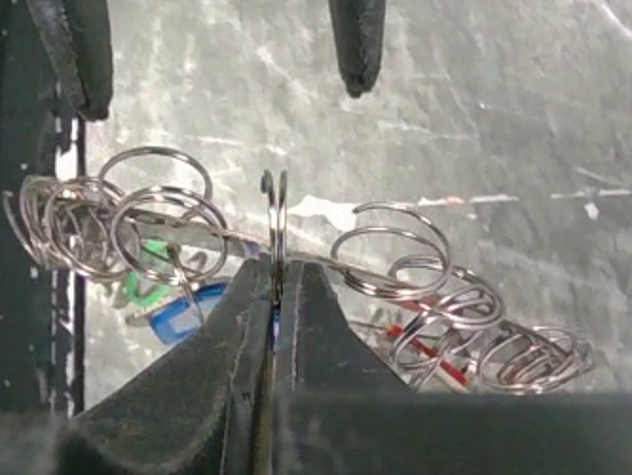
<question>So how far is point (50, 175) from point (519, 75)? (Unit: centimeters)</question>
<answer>approx. 24.6 cm</answer>
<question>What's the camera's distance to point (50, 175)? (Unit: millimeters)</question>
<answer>approx. 413 mm</answer>
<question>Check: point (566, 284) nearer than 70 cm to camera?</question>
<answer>yes</answer>
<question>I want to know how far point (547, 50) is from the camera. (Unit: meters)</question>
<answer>approx. 0.428 m</answer>
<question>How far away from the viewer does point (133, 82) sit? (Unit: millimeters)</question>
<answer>approx. 424 mm</answer>
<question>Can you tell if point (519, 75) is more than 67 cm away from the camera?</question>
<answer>no</answer>
